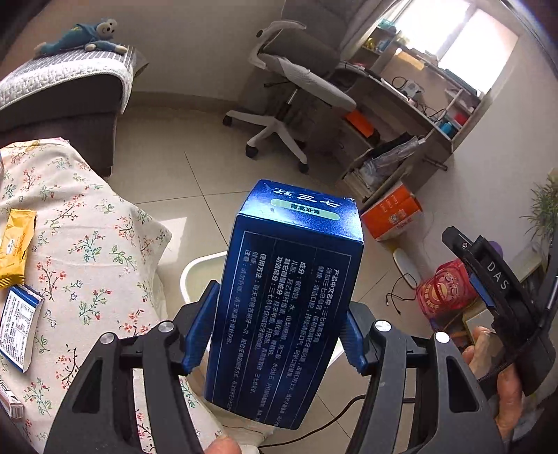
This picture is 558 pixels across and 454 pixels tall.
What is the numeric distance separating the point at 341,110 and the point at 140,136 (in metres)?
1.235

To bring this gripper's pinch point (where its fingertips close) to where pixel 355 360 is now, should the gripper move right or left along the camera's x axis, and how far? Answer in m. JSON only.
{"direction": "right", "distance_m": 0.032}

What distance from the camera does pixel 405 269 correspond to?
1096 mm

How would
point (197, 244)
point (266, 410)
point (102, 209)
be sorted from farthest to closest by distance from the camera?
point (197, 244)
point (102, 209)
point (266, 410)

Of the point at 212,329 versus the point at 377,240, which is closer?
the point at 212,329

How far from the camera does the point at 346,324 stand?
0.088 metres

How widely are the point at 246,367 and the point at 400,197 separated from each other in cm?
116.5

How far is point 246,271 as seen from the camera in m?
0.092

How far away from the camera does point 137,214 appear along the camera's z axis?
312 mm

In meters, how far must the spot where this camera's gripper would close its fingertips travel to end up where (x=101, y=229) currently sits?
0.257

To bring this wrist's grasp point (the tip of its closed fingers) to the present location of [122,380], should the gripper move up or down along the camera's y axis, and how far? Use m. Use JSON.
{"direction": "down", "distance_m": 0.020}

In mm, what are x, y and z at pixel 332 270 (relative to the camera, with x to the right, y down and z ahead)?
(24, 16, 88)

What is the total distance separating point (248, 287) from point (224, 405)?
8.1 cm

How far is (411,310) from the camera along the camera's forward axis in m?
0.920

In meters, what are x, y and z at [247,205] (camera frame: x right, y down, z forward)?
(-0.012, -0.012, 0.097)

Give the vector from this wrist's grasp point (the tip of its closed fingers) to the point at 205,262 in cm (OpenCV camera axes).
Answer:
(-9.4, 0.8, 15.2)

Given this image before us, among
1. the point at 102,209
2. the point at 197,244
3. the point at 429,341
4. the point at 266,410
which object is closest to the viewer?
the point at 429,341

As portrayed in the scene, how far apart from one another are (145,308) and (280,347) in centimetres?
19.5

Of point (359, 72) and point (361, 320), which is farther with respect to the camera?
point (359, 72)

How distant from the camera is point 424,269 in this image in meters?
1.160

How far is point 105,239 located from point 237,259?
24.5 centimetres

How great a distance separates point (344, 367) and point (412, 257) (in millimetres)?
993

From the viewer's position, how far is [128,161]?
2.103ft

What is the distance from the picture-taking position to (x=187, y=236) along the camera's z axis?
59.7 cm

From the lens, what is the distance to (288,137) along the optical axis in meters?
1.127

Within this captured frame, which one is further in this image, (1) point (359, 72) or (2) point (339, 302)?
(1) point (359, 72)

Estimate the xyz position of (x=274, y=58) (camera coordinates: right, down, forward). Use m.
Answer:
(-0.002, -0.791, 0.757)
